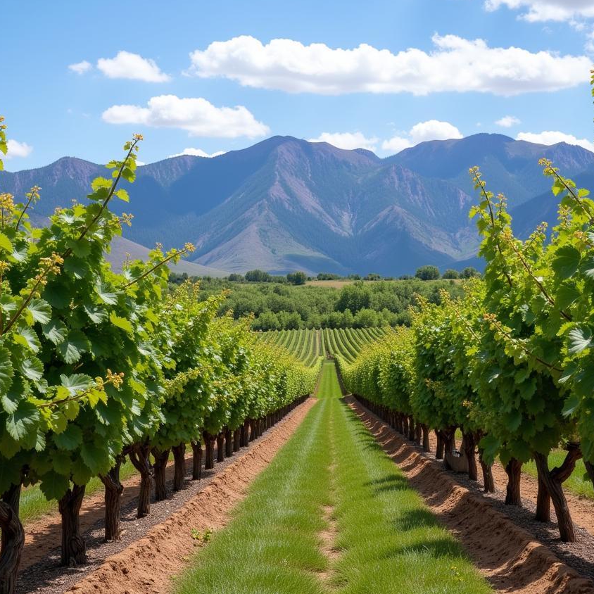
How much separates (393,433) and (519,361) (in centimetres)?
2829

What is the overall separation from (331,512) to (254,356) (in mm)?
14062

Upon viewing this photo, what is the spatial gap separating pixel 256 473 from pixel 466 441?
696 centimetres

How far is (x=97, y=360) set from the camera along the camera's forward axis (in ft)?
26.5

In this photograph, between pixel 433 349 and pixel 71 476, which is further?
pixel 433 349

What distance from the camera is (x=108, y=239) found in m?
7.98

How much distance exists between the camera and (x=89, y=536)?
36.7 ft

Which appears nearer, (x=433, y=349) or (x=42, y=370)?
(x=42, y=370)

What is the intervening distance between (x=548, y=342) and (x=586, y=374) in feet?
8.97

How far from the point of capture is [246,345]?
82.8 feet

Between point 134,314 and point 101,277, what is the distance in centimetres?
61

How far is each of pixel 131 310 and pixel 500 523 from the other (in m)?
6.65

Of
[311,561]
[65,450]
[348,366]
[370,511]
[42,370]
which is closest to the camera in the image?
[42,370]

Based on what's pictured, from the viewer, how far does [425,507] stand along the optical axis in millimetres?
13234

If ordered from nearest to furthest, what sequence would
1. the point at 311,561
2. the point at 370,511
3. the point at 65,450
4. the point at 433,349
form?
1. the point at 65,450
2. the point at 311,561
3. the point at 370,511
4. the point at 433,349

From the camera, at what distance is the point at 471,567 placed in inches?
335

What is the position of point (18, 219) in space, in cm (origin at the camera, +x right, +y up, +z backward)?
(-334, 93, -791)

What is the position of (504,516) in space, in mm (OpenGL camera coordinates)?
(3406, -3605, -10640)

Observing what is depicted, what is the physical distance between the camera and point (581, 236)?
17.4 feet

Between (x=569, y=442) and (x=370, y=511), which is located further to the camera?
(x=370, y=511)

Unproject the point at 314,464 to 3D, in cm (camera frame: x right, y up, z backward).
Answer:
(56, -540, -2104)

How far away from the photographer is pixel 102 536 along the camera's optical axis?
36.0ft

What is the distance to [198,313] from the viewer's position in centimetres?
1485
